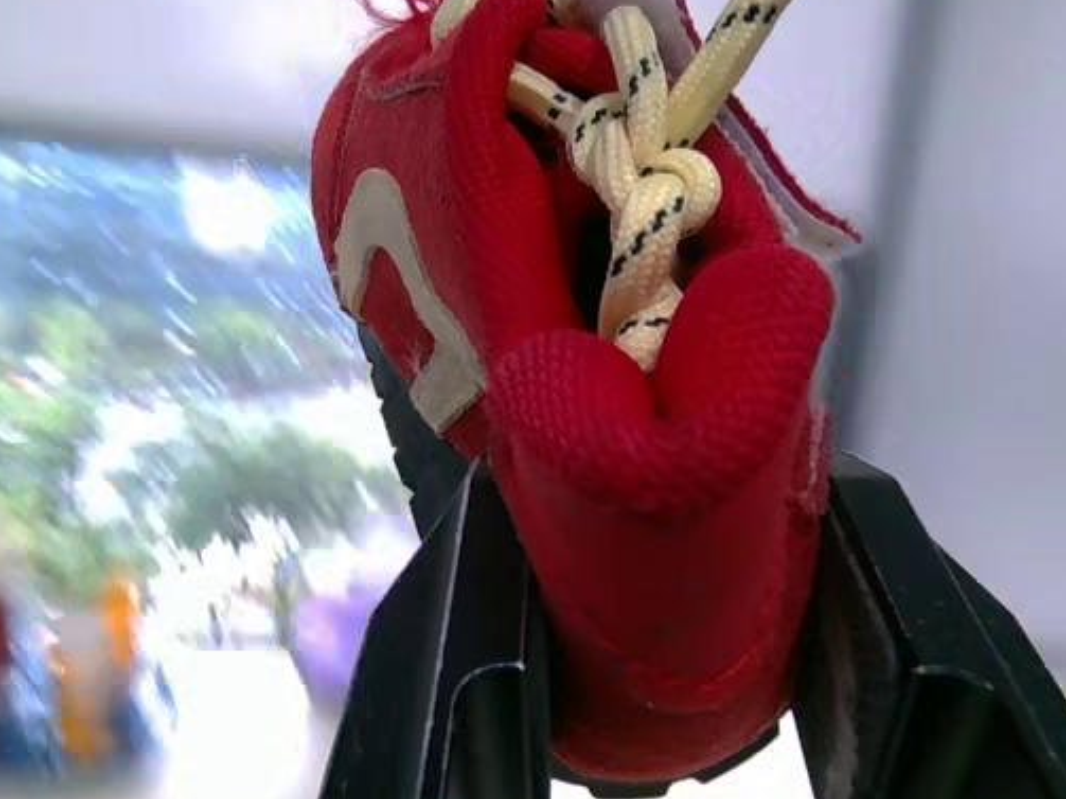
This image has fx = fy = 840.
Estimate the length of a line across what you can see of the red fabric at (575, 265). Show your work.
Real size ≈ 6.9 cm
Edges: (463, 23), (783, 711)
Apparent size = √((783 - 463)² + (711 - 23)²) = 759 px
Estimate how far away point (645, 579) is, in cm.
6.1
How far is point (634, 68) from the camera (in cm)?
7.0
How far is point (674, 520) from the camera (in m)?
0.057
